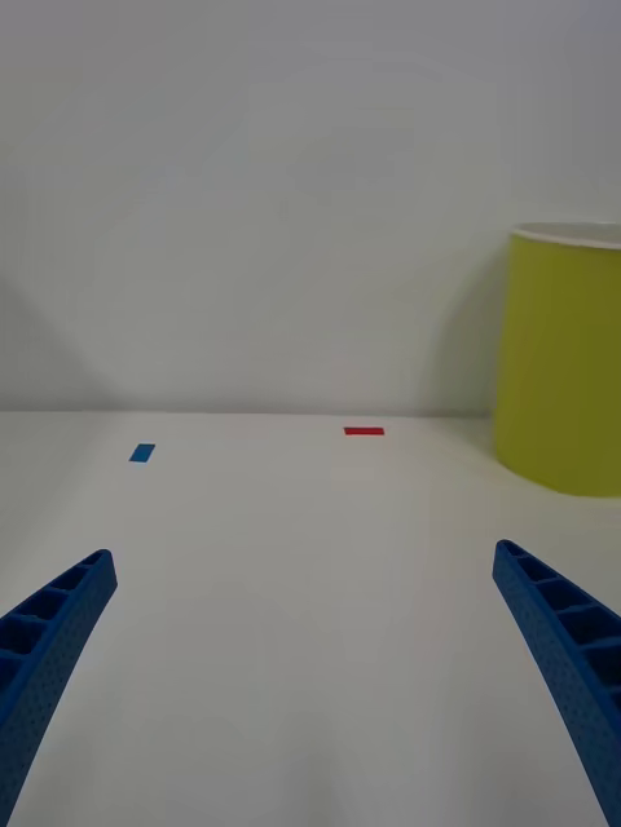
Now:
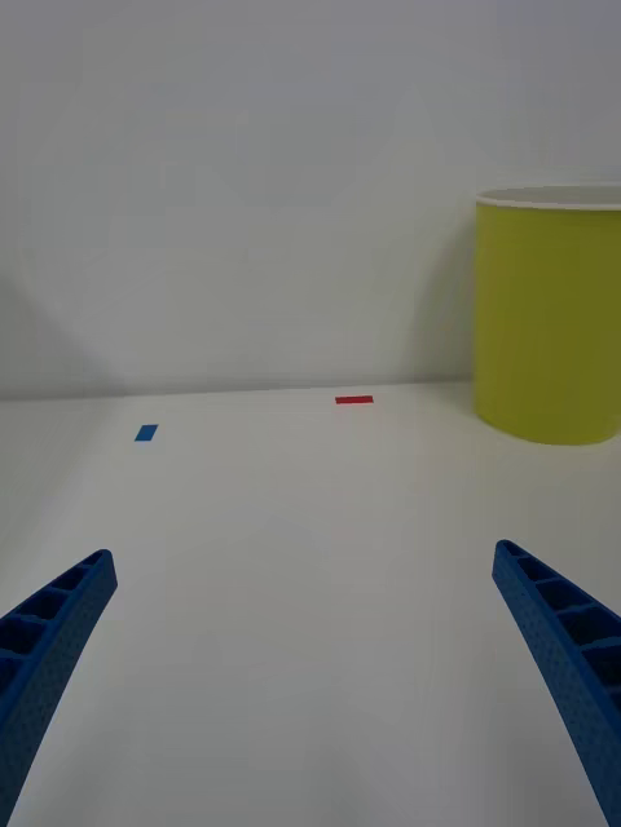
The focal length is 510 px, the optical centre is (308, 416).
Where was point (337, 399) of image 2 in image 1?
[345, 430]
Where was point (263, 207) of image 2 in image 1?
[284, 224]
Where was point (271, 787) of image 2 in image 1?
out of view
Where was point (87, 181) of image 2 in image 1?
[101, 184]
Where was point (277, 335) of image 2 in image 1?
[288, 357]
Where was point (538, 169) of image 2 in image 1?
[573, 205]
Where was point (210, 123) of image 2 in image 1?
[235, 133]
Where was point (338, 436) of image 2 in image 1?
[347, 469]
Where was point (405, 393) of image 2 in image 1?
[418, 427]
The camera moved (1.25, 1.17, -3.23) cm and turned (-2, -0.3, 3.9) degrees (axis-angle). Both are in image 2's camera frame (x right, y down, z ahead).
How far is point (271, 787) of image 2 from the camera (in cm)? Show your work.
Same point in image 1: out of view, so can't triangulate
Depth by eye ≈ 24.8 cm
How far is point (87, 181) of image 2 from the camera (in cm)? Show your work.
Same point in image 1: (101, 184)
Lens distortion: small
Without the rotation = (101, 184) rotated by (2, 0.3, -3.9) degrees = (85, 178)
Parallax in y = 178 − 181 = -3 px, too small to triangulate
Depth by eye ≈ 54.3 cm
